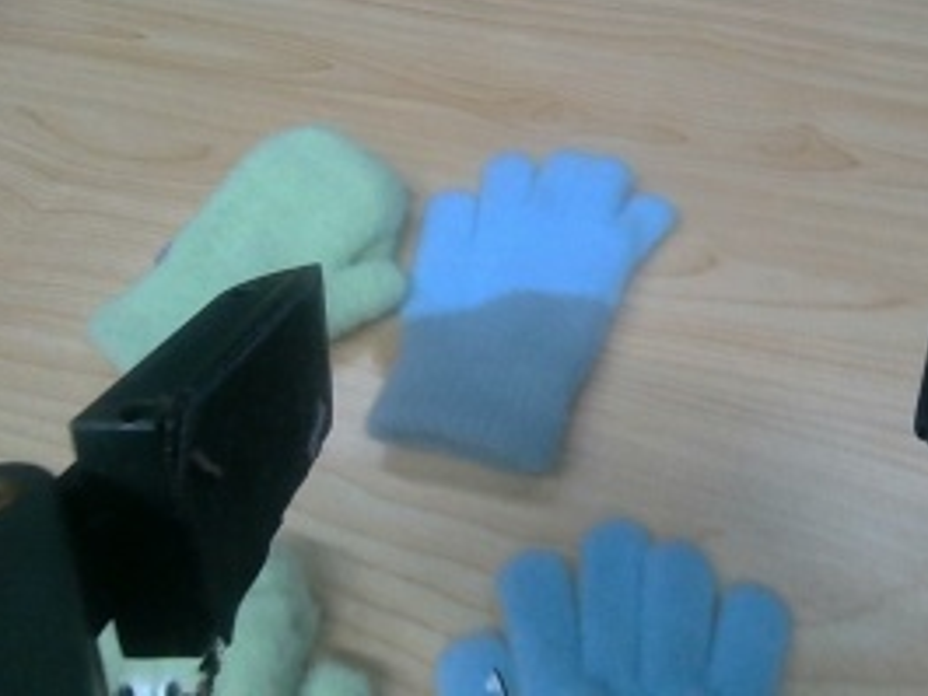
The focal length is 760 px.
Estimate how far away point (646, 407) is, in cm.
23.9
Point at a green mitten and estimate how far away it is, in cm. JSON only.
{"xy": [306, 208], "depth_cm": 26.2}
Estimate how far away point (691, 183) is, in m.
0.293
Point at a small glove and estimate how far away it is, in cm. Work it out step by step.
Pixel: (537, 250)
Opposite edges: (413, 275), (609, 329)
Size in the image = sqrt((609 - 413)^2 + (329 - 275)^2) = 203 px
Actual size: about 7.1 cm
Distance from the camera = focal length * actual size / size in the image = 760 * 7.1 / 203 = 26.6 cm
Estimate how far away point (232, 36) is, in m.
0.356
